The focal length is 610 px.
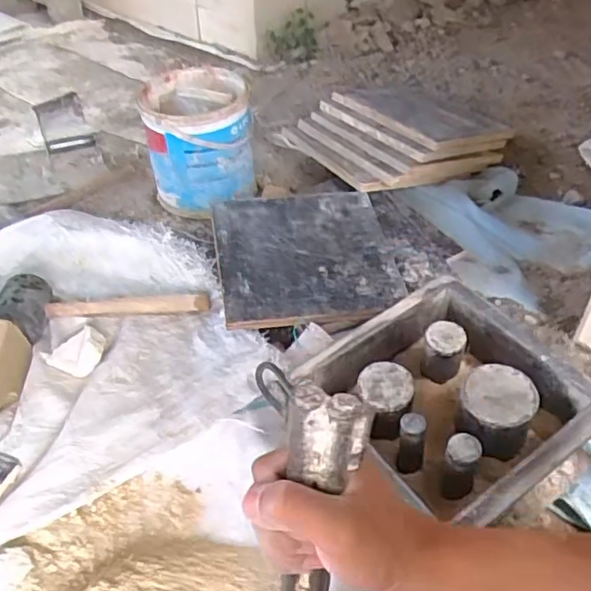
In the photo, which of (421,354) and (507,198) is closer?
(421,354)

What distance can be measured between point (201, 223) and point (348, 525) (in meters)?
0.779

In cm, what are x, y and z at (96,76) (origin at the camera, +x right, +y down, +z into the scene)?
(-46.1, -50.6, 140.7)

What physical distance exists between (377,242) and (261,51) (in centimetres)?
76.6

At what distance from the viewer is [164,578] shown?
0.587 meters

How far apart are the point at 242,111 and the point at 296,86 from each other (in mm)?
494

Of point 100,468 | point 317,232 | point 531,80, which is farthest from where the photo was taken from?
point 531,80

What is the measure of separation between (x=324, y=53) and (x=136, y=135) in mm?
537

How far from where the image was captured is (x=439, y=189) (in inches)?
39.85

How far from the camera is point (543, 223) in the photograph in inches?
39.08

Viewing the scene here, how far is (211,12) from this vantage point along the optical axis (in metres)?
1.446

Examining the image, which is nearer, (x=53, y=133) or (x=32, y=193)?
(x=32, y=193)

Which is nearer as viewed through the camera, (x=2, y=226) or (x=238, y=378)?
(x=238, y=378)

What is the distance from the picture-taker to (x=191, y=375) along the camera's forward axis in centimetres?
77.1

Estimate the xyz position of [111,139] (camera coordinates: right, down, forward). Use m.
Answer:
(-0.358, -0.302, 1.181)

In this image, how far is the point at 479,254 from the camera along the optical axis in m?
0.937

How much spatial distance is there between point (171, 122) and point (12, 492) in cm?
53.2

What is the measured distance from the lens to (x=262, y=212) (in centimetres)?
90.3

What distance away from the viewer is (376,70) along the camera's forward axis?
1.440 metres

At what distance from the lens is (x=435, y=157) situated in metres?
0.999

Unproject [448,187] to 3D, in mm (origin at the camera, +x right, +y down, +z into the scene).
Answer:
(257, -182, 1021)

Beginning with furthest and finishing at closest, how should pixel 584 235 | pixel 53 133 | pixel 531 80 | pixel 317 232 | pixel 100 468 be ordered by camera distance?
pixel 531 80 → pixel 53 133 → pixel 584 235 → pixel 317 232 → pixel 100 468

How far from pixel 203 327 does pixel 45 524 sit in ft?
1.039
